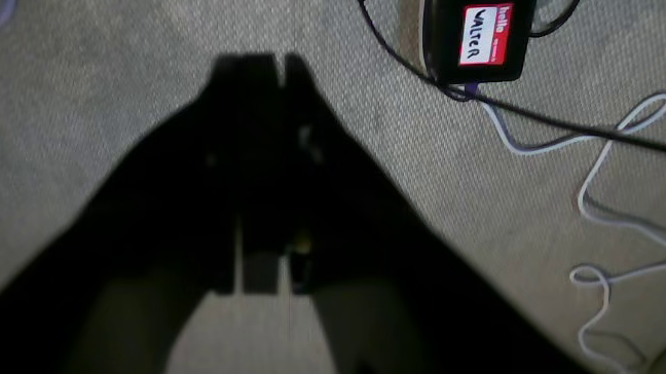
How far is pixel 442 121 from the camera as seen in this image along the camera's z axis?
852mm

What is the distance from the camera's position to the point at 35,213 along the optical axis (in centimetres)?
89.8

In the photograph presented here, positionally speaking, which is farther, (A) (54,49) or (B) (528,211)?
(B) (528,211)

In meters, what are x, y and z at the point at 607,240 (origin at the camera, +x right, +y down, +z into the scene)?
(0.458, 0.086, 1.033)

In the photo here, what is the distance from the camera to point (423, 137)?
86.7 centimetres

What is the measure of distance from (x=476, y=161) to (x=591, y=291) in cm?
39.3

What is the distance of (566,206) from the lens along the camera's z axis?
979 millimetres

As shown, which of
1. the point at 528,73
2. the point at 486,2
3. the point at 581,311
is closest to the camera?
the point at 486,2

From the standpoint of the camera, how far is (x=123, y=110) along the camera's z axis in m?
0.787

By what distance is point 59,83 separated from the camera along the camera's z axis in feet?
2.457

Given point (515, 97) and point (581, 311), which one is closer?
point (515, 97)

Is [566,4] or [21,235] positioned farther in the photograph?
[21,235]

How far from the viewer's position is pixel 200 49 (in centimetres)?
74.0

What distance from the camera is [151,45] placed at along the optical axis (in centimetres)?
72.8

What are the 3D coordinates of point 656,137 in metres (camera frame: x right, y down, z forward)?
(0.479, -0.079, 0.909)

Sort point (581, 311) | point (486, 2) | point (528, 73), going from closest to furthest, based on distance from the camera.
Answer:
point (486, 2) < point (528, 73) < point (581, 311)

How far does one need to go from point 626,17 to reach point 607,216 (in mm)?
355

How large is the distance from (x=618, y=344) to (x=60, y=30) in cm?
117.7

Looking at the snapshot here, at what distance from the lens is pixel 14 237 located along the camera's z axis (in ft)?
3.045

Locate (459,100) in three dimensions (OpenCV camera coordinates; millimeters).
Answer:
(180, -128, 835)

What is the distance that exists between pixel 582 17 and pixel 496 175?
265 mm

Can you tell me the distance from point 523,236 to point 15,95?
84.9cm

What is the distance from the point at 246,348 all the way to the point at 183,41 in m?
0.659
